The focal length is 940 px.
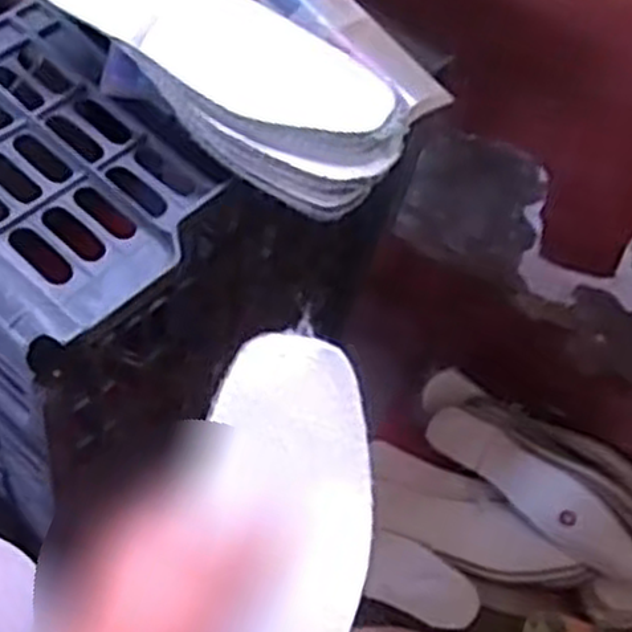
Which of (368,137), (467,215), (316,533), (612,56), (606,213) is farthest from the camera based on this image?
(467,215)

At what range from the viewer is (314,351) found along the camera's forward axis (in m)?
0.37

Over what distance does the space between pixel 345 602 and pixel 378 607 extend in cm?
49.6

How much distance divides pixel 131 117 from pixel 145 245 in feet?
0.32

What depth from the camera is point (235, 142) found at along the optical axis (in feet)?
1.68

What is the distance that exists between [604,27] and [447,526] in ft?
1.58

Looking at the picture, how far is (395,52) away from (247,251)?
0.480ft

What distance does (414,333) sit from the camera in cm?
99.9

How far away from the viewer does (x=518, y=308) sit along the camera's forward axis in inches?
35.80

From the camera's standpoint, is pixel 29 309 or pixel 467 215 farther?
pixel 467 215

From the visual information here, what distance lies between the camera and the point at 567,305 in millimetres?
871

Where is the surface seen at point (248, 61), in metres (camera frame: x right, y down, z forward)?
(-0.038, -0.136, 0.519)

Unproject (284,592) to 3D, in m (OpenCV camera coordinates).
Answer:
(-0.013, 0.108, 0.361)

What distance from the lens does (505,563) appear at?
91.9cm

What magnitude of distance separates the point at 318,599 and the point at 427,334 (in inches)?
25.52

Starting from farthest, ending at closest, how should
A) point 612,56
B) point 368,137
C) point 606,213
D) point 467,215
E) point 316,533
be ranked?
point 467,215
point 606,213
point 612,56
point 368,137
point 316,533

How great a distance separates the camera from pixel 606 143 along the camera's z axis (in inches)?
29.41

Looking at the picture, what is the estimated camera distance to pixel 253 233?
59.8 centimetres

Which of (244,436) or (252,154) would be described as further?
(252,154)

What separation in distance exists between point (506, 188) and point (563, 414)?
0.843 feet

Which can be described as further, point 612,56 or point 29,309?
point 612,56

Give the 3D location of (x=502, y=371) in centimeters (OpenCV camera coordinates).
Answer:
(18.1, 5.7, 96.9)

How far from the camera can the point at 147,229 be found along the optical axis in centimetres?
50.5
